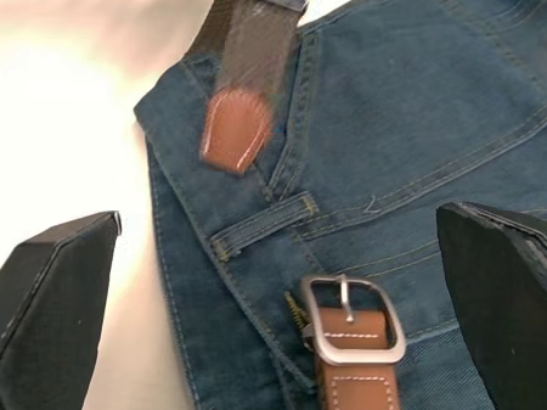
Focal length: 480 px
Estimate how far from the lens the spot at pixel (180,342) is. Report lengths in inches. Leave out the unit.
8.6
Estimate how far from the lens the spot at pixel (417,382) is. Report lengths in inches. Leave out the unit.
8.2
Estimate how far from the lens the spot at pixel (446,43) is. Report lengths in inches. Leave out the unit.
12.2
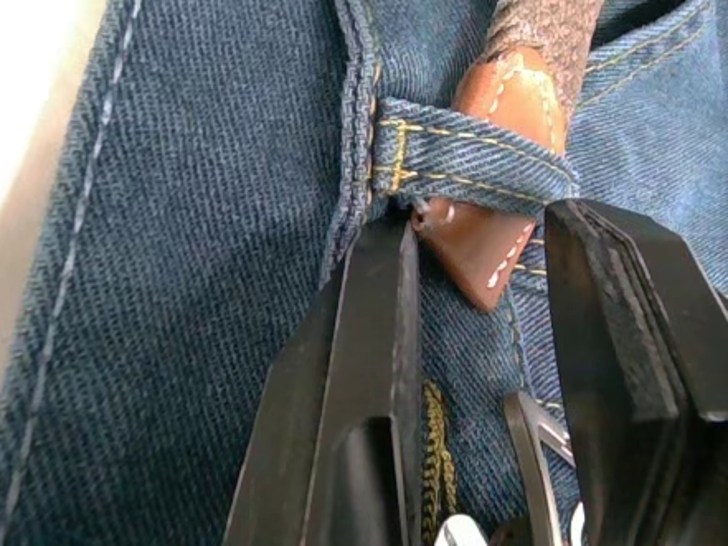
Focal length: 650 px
Estimate how far from the lens the spot at pixel (367,393) is. Report lengths in inches. Leave out the unit.
2.5
Estimate how far from the lens the spot at pixel (334,61) is. Report lengths in inches. Leave out the unit.
3.8
Estimate how far from the lens the spot at pixel (309,170) is. Report lengths in inches. Leave out the unit.
3.8
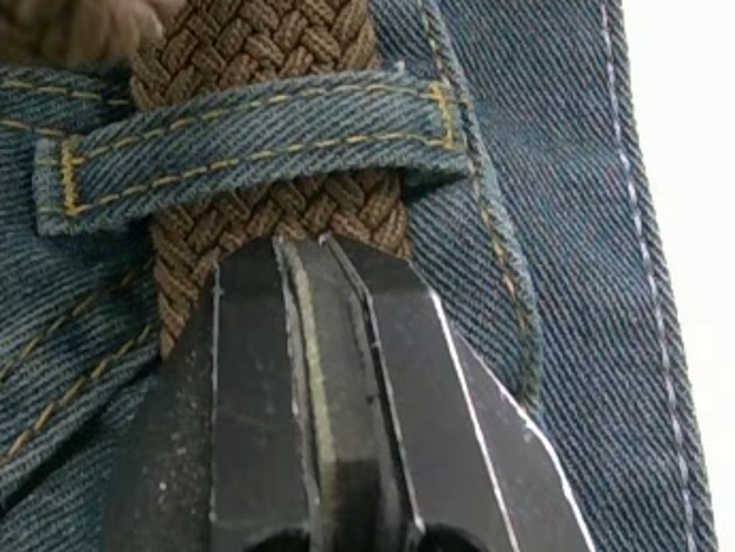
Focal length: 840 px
Estimate how far from the lens the spot at pixel (559,423) is. Report lengths in inches. Leave out the unit.
3.8
Estimate how far from the lens the spot at pixel (280,52) is. Report lengths in inches. Leave out the unit.
3.8
Estimate how far from the lens the spot at pixel (405,431) is. Report lengths in inches. Leave out the unit.
2.5
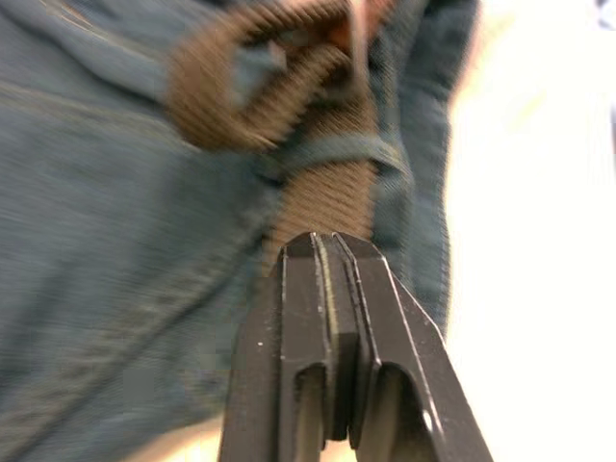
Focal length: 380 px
Estimate how far from the lens the spot at pixel (339,170) is. Report lengths in inches. Leave out the unit.
4.8
Estimate how far from the lens the spot at pixel (134,105) is. Report lengths in inches. Leave out the unit.
6.7
Estimate how far from the lens the spot at pixel (419,313) is. Report lengths in inches. Leave out the unit.
2.6
